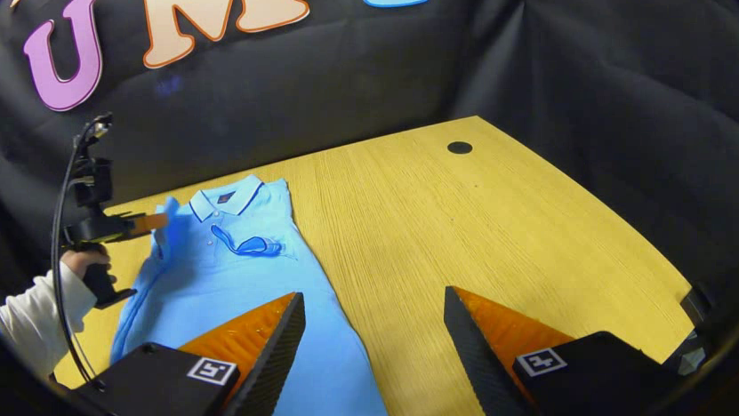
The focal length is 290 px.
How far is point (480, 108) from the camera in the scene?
71.3 centimetres

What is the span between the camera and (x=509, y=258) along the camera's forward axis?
1.098 feet

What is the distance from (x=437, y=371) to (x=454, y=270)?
0.145m

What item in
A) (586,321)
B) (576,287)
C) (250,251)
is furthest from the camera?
(250,251)

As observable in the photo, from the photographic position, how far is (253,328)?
10.9 centimetres

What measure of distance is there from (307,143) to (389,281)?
433 mm

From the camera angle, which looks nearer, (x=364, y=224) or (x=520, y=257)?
(x=520, y=257)

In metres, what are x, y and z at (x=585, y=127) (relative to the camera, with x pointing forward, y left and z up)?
(0.592, -0.600, 0.229)

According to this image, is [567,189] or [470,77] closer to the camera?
[567,189]

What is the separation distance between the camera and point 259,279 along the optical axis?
36.2cm

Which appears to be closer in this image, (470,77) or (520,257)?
(520,257)

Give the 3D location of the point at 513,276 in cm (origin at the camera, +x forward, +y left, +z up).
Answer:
(31.3, -17.6, -10.0)

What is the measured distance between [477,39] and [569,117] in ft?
1.197

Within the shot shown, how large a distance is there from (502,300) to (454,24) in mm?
671

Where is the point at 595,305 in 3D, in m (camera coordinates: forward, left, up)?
(0.244, -0.268, -0.146)

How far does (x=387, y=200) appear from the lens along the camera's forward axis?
46.3 cm

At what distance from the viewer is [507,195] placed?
1.397ft

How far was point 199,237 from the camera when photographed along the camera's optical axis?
43.4cm

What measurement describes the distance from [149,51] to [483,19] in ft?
2.603

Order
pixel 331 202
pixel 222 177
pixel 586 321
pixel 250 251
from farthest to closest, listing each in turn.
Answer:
1. pixel 222 177
2. pixel 331 202
3. pixel 250 251
4. pixel 586 321

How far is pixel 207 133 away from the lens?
533 mm

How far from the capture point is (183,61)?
404 mm

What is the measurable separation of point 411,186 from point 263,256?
0.894 feet
